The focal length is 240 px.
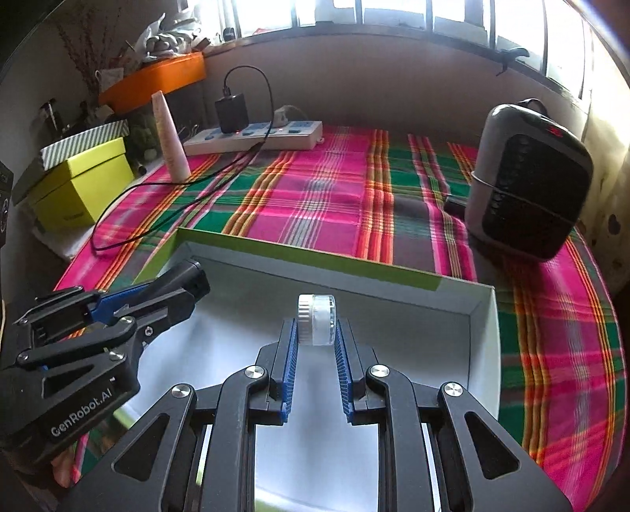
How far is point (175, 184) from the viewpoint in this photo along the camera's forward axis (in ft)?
0.975

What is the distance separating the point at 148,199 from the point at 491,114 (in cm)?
42.6

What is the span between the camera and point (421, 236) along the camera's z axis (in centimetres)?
20.3

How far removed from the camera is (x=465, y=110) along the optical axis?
342 millimetres

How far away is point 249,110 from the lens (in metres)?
0.473

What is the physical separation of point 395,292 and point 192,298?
5.06 inches

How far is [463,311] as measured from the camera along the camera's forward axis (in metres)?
0.145

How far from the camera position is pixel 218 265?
19.3 cm

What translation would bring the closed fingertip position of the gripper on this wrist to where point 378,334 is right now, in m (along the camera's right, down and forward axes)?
(0.041, 0.009, 0.017)

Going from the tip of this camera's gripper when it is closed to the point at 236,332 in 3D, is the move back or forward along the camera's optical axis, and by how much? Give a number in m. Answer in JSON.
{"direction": "forward", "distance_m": 0.025}

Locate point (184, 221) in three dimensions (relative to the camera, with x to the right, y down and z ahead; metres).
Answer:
(-0.144, -0.048, 0.243)

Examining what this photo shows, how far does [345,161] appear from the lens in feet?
0.992

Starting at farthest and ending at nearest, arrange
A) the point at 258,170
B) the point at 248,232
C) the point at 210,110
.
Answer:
the point at 210,110 → the point at 258,170 → the point at 248,232

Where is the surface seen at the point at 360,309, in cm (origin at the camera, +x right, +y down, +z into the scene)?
(3.2, 3.1, 15.9)

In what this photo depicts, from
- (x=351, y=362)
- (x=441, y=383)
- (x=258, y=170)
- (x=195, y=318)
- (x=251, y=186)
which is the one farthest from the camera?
(x=258, y=170)

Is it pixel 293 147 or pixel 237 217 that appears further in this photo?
pixel 293 147

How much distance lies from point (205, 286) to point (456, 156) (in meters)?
0.400

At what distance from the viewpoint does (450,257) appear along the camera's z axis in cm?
18.5

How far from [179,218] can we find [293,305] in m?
0.186

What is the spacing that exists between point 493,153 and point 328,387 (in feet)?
0.664

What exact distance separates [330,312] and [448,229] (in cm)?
16.1

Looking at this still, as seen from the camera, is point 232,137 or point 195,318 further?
point 232,137

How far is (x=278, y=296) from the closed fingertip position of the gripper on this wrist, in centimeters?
5.0

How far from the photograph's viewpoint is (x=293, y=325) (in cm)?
11.3

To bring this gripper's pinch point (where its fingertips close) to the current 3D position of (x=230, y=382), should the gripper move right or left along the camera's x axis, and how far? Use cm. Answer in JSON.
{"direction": "left", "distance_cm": 2.9}

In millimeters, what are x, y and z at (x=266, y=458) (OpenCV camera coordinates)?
(-26, 108, 101)

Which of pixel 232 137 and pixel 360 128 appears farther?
pixel 360 128
